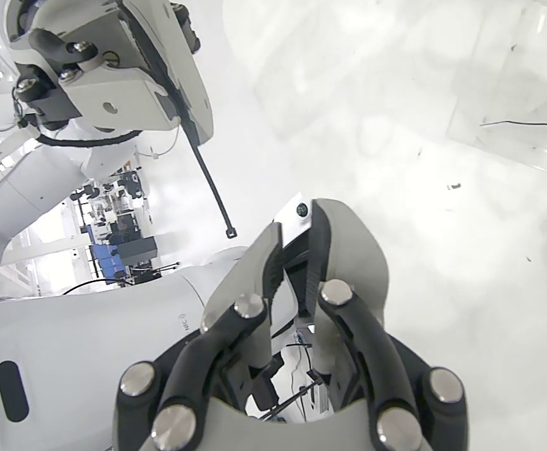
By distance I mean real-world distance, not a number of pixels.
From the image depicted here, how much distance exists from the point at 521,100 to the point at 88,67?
257mm

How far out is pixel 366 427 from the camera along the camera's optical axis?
6.0 centimetres

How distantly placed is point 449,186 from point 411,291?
120 mm

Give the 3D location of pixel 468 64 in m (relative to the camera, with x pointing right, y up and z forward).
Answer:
(0.148, 0.121, 0.216)

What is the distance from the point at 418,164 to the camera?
0.891ft

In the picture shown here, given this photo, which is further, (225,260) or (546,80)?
(225,260)

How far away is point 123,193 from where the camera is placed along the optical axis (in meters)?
4.300

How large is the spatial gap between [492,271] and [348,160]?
179mm

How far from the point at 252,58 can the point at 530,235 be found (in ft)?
1.383

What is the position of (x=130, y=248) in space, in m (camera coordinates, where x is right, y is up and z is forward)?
(-1.869, -0.308, 4.064)

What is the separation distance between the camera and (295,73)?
38.4 centimetres

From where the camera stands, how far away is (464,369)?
27.9 cm

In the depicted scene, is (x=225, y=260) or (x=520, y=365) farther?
(x=225, y=260)

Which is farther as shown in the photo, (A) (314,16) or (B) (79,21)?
(A) (314,16)

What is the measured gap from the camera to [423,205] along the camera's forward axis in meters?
0.276

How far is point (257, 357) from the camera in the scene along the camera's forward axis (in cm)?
8.2

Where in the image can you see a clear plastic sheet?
[501,92]

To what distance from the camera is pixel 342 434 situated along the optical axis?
5.9 centimetres
